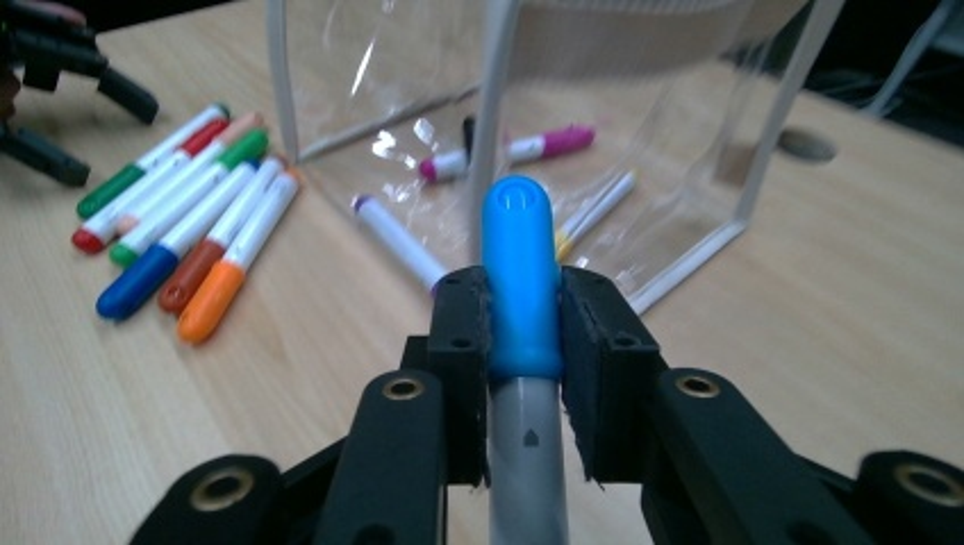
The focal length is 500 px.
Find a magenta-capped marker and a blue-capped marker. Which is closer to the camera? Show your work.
Magenta-capped marker: pixel (558, 141), depth ≈ 36.0 cm
Blue-capped marker: pixel (148, 271), depth ≈ 26.3 cm
Depths: 26.3 < 36.0
Answer: blue-capped marker
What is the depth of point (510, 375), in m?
0.097
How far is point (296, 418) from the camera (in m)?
0.224
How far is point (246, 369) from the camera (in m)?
0.240
